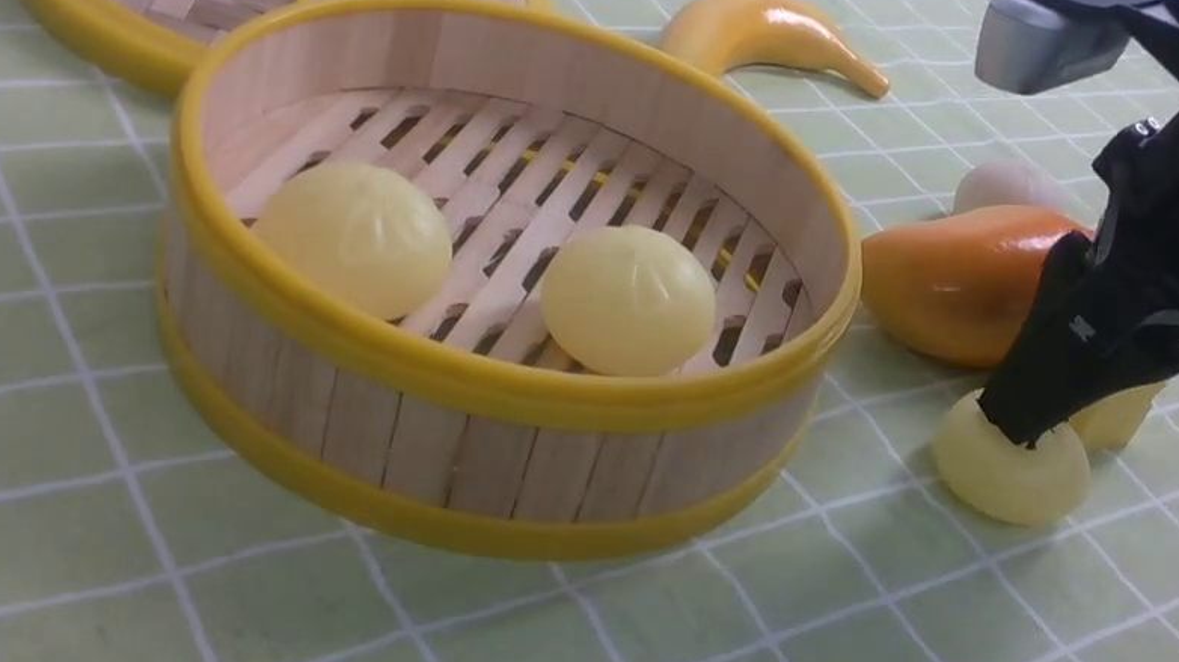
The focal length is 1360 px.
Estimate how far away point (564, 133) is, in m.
0.54
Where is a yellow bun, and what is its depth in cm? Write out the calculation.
Position in the image: (1019, 483)
Endpoints: (936, 435), (1086, 493)
Span in pixels = sqrt((1086 - 936)^2 + (493 - 435)^2) = 161 px
Physical span ≈ 5.6 cm
Depth = focal length * physical span / span in pixels = 1360 * 5.6 / 161 = 47.3 cm
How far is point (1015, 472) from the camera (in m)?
0.47
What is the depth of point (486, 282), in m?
0.45
